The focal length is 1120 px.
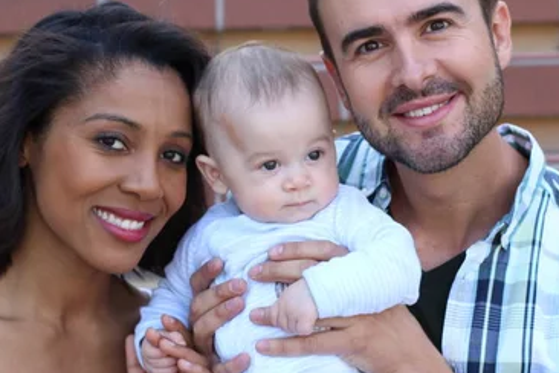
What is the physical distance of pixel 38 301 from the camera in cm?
211

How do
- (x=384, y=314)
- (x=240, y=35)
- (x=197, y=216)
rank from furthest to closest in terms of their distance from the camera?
(x=240, y=35), (x=197, y=216), (x=384, y=314)

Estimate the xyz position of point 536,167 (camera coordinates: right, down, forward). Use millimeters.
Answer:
(479, -36, 2069)

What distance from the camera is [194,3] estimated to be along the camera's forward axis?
4178mm

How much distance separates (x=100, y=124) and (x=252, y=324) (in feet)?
1.47

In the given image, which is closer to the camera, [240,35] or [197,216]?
[197,216]

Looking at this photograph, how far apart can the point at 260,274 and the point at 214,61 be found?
42 cm

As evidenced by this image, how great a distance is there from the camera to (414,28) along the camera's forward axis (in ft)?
6.64

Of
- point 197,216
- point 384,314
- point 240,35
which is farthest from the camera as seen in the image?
point 240,35

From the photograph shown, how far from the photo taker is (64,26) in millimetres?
2133

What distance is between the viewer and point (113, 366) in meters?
2.18

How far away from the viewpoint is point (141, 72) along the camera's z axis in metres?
2.06

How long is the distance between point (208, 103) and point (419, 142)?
0.40 m

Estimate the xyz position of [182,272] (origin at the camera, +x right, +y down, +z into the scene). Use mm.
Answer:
(-191, 170, 2205)

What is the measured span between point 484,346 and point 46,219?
830 millimetres

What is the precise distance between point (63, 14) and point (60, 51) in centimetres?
15

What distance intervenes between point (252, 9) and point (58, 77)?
2.20 m

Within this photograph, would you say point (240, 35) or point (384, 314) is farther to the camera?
point (240, 35)

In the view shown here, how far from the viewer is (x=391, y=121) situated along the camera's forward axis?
2.03 m

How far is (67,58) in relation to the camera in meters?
2.04

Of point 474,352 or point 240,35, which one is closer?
point 474,352

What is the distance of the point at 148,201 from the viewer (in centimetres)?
202

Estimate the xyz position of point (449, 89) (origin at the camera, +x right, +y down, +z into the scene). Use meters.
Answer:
(0.31, -0.18, 2.01)
